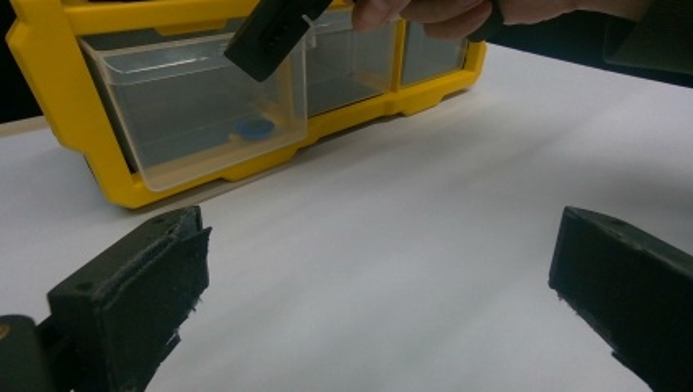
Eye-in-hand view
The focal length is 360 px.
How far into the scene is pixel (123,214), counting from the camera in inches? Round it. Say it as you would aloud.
nine inches
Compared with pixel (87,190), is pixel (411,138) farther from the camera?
yes
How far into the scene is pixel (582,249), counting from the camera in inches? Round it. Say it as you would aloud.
three inches
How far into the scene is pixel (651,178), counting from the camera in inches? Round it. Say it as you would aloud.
eleven inches
